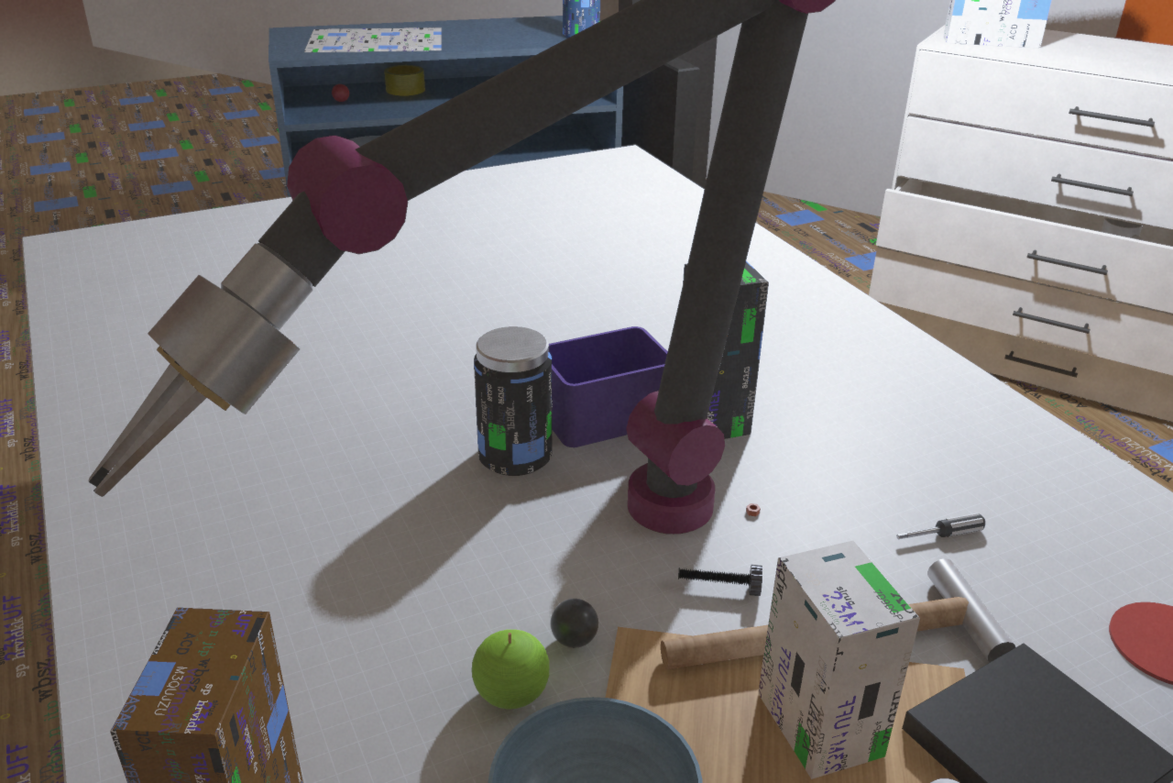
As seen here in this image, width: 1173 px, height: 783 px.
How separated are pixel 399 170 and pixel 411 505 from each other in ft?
1.410

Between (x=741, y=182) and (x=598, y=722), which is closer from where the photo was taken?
(x=598, y=722)

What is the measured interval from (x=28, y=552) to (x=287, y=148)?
0.990m

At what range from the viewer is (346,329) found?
1.420 meters

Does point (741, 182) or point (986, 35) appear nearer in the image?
point (741, 182)

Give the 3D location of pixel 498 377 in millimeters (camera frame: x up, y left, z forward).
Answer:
(15, 90, 1076)

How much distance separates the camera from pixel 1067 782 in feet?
2.596

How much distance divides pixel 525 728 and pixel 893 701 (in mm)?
281

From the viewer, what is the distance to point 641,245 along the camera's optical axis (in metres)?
1.668

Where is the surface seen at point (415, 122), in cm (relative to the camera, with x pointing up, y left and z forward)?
(20.2, 12.9, 79.0)

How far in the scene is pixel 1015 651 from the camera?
0.904 meters

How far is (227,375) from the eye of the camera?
0.710 m

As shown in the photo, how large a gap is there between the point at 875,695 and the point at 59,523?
0.807m

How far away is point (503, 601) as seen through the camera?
981 millimetres

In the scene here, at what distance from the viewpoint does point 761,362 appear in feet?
4.467

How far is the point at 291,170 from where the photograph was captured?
31.42 inches
